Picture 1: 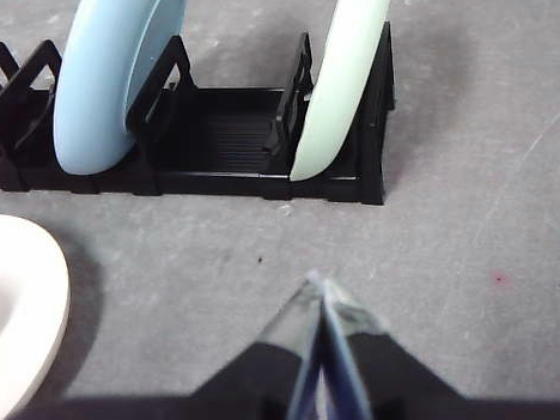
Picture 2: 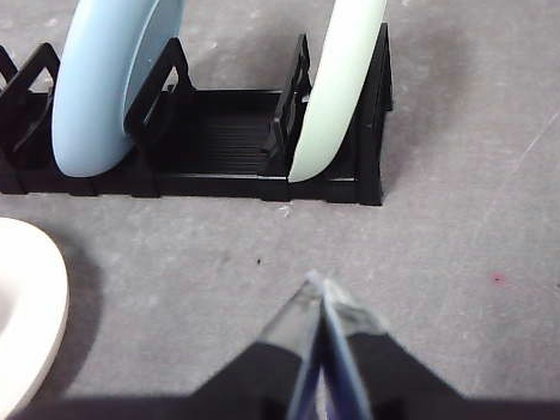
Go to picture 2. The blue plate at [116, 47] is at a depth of 32.7cm.
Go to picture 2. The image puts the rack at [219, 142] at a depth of 46.3cm.
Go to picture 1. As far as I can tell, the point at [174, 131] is 46.0cm from the camera.
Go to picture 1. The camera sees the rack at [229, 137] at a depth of 46.3cm.
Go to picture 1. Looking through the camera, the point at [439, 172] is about 39.8cm away.
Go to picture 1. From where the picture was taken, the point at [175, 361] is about 34.6cm away.
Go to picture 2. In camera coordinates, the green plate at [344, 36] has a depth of 27.0cm.
